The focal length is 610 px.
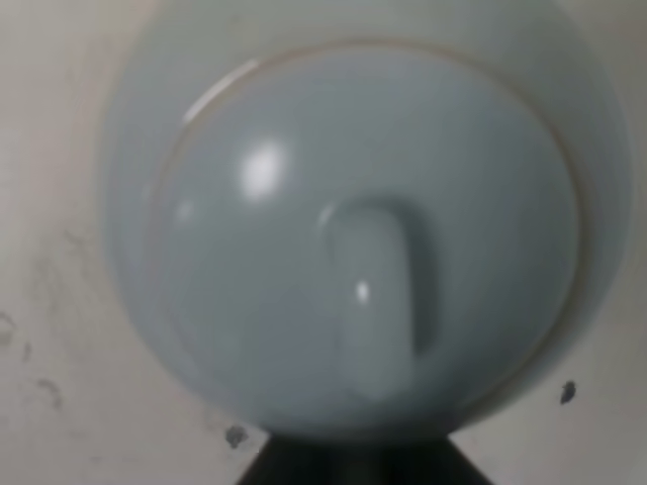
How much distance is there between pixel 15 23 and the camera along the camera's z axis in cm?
20.4

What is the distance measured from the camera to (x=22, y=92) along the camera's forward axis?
0.687ft

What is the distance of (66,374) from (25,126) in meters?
0.094

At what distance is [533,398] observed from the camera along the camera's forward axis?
0.271 meters

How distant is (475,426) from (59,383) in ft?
0.572

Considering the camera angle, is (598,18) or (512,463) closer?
(598,18)

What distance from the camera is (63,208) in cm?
22.1

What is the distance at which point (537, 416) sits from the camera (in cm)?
27.4

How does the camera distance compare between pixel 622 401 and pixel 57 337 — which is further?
pixel 622 401

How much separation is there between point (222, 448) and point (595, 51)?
0.217 metres

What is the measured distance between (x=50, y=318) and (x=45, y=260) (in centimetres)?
2.3

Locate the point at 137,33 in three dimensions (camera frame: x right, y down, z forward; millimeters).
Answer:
(-63, -73, 210)

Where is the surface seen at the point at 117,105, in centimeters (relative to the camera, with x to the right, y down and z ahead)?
(-6.8, -4.7, 20.5)

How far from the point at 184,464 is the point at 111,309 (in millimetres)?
73

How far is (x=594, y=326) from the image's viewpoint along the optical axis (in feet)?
0.874

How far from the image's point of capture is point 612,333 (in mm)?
269

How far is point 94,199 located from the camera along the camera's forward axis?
0.717 ft

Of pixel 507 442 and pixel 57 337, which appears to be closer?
pixel 57 337

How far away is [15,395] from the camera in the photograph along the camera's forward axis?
236 millimetres

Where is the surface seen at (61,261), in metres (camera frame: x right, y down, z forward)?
(-0.096, 0.005, 0.226)

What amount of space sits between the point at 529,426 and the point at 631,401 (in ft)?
0.163
